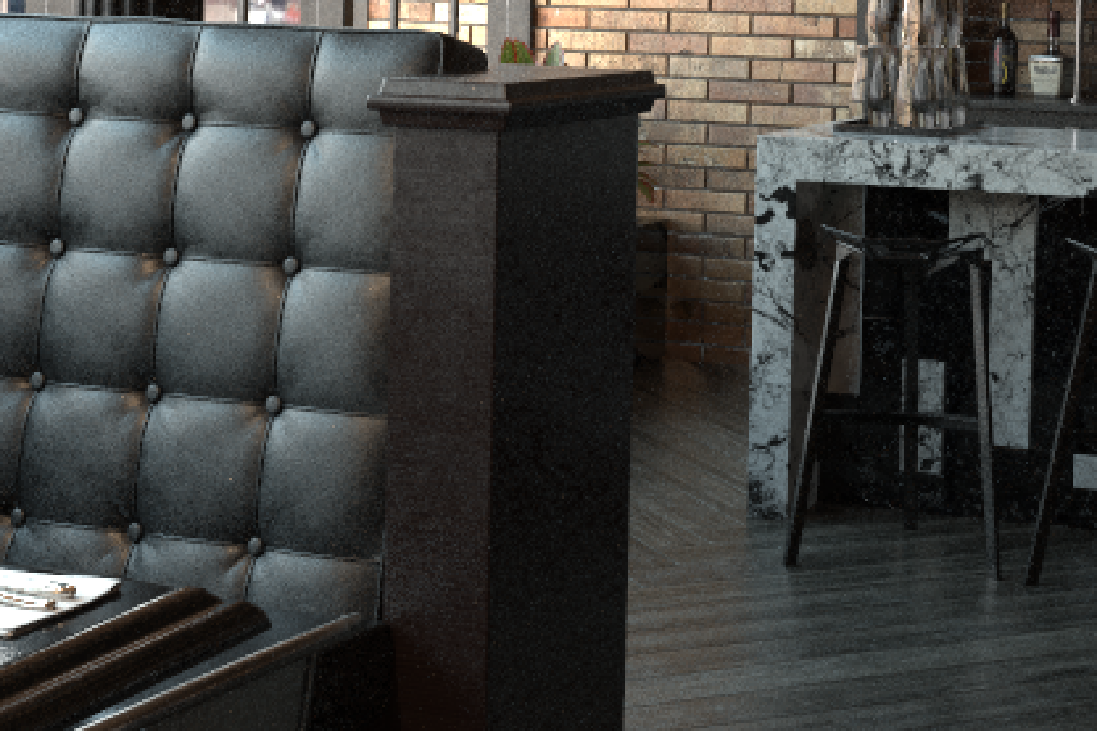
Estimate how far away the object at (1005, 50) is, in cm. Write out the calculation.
Opposite edges: (1005, 2), (1002, 98)
Physical size ≈ 30.6 cm
Apparent size = √((1005 − 1002)² + (98 − 2)²) = 96 px
Focal length ≈ 2340 px
Depth = focal length × physical size / apparent size = 2340 × 30.6 / 96 = 745.9 cm
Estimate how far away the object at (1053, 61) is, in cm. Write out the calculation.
Opposite edges: (1051, 10), (1051, 99)
Physical size ≈ 28.2 cm
Apparent size = 99 − 10 = 89 px
Depth = focal length × physical size / apparent size = 2340 × 28.2 / 89 = 741.4 cm
